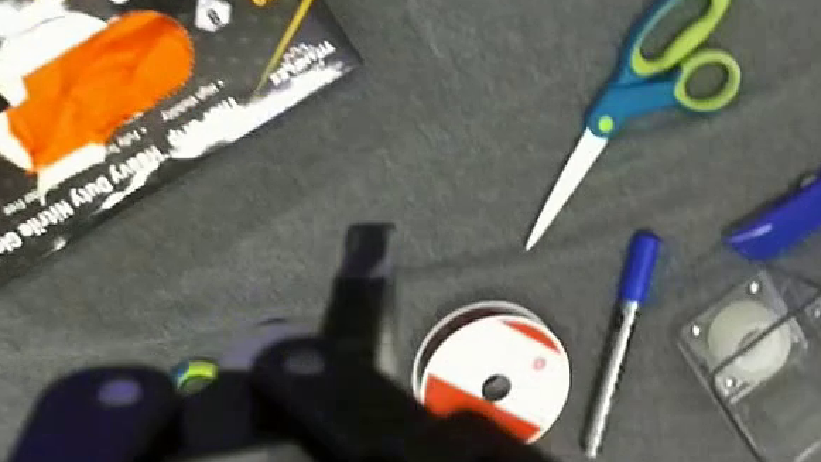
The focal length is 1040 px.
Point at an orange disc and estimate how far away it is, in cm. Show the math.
Position in the image: (496, 372)
Edge pixels: (425, 341), (568, 389)
Apparent size = √((568 − 425)² + (389 − 341)²) = 151 px
Physical size ≈ 10.0 cm
Depth = focal length × physical size ÷ apparent size = 1040 × 10.0 ÷ 151 = 68.9 cm
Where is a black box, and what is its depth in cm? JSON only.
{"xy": [75, 74], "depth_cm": 51.2}
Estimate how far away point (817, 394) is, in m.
0.760
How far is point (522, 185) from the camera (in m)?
0.663
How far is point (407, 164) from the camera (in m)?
0.637
